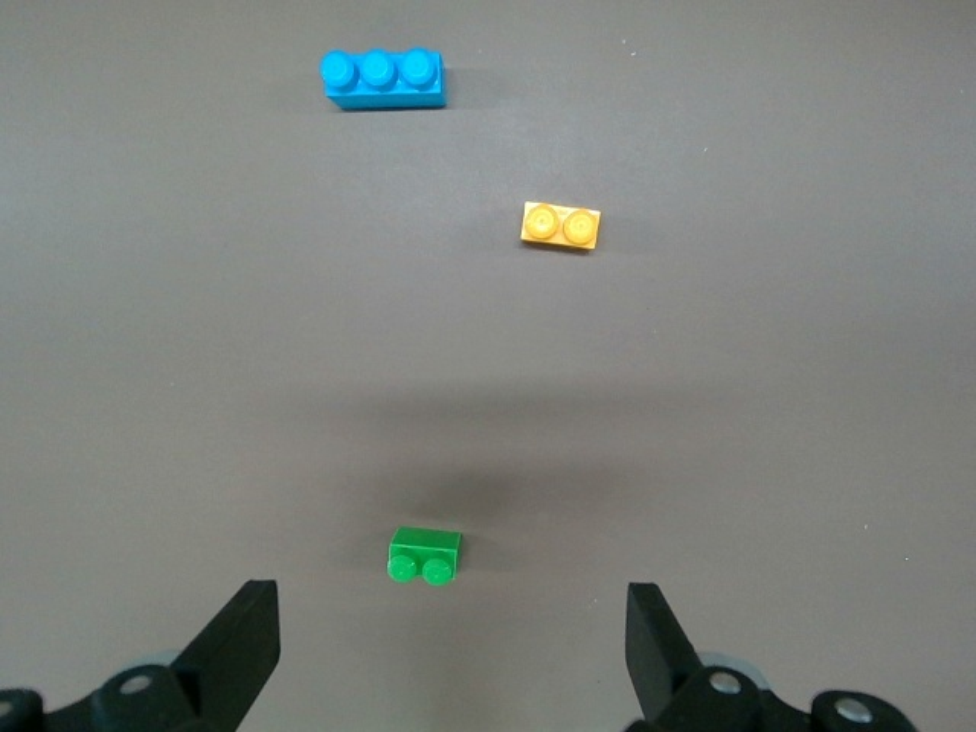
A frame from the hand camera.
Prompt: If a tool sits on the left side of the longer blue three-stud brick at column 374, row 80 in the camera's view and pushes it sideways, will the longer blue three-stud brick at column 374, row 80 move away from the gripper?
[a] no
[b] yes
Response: a

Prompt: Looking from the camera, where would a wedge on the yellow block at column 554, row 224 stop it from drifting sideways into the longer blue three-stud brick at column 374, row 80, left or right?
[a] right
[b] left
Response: b

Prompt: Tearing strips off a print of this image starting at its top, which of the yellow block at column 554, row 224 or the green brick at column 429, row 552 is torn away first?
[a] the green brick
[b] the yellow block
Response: b

